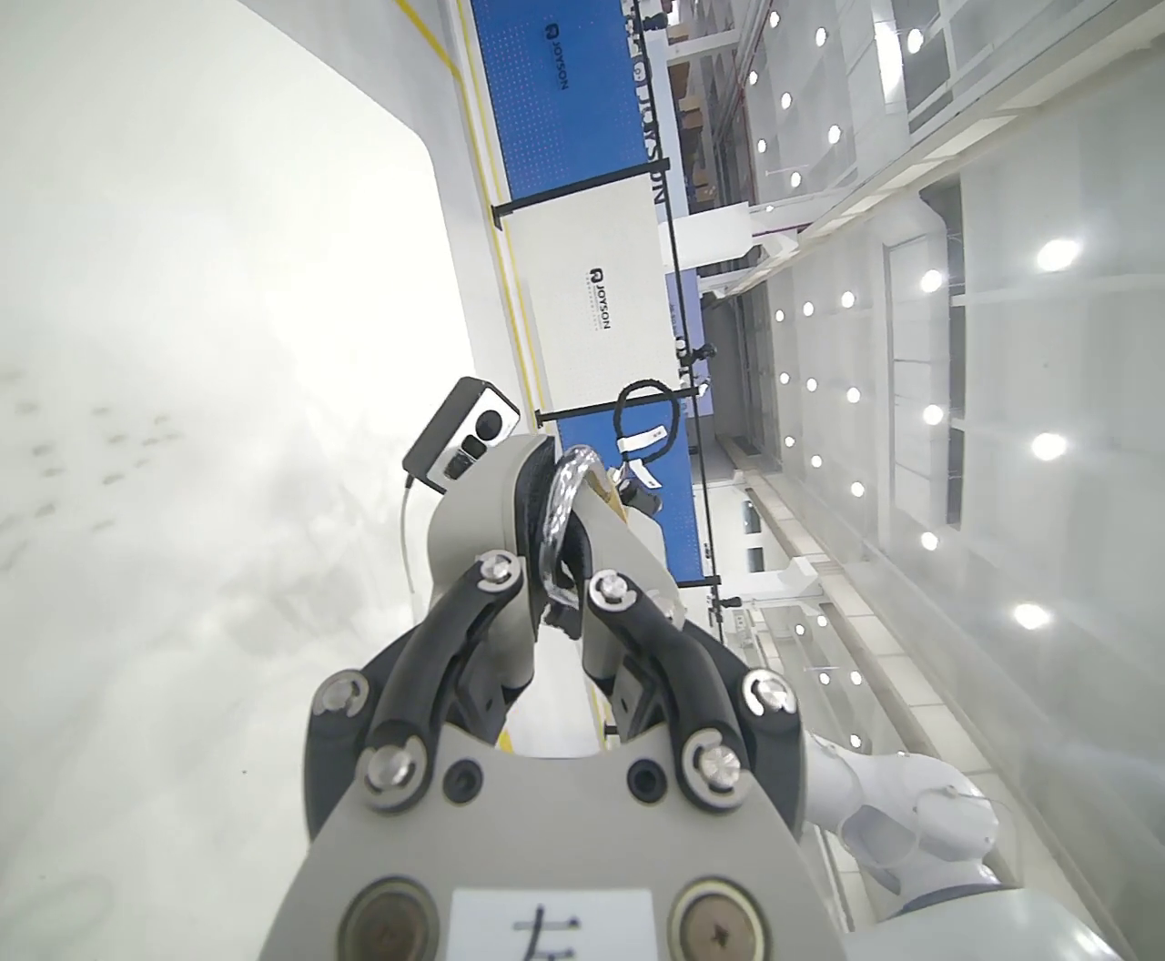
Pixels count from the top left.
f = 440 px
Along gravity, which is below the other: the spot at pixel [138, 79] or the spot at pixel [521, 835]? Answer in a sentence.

It's the spot at pixel [138, 79].

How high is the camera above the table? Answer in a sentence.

It's 24.4 cm up.

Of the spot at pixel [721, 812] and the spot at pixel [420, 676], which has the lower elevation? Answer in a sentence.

The spot at pixel [420, 676] is lower.

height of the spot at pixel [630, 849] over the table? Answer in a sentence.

Its height is 23.7 cm.

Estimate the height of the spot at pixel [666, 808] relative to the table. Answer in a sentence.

It's 24.2 cm up.

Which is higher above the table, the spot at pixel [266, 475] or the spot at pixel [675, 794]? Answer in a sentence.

It's the spot at pixel [675, 794].

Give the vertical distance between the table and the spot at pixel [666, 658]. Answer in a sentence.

Its height is 24.3 cm.

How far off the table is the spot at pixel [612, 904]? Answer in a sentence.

It's 23.6 cm up.

